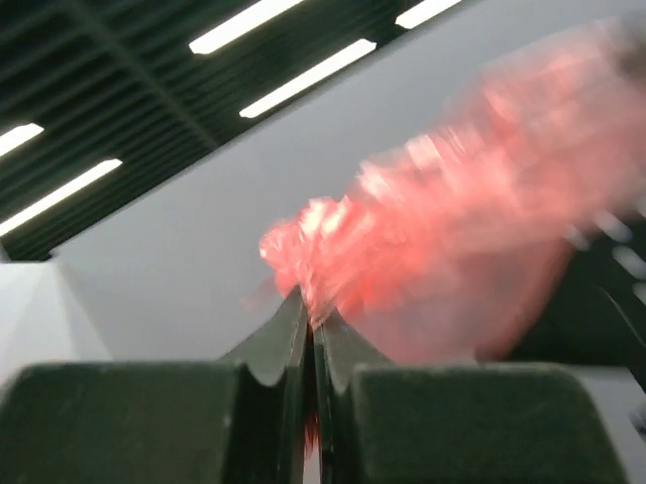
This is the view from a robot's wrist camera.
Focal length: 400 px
nearest to cam (pixel x=267, y=31|pixel x=205, y=166): Pixel x=205, y=166.
dist pixel x=267, y=31 to pixel x=68, y=84: 76 cm.
nearer of pixel x=68, y=84 and pixel x=198, y=245: Pixel x=198, y=245.
estimated depth of pixel x=373, y=151: 68 cm.
depth at pixel x=206, y=192: 71 cm.
pixel x=263, y=314 z-depth: 69 cm.
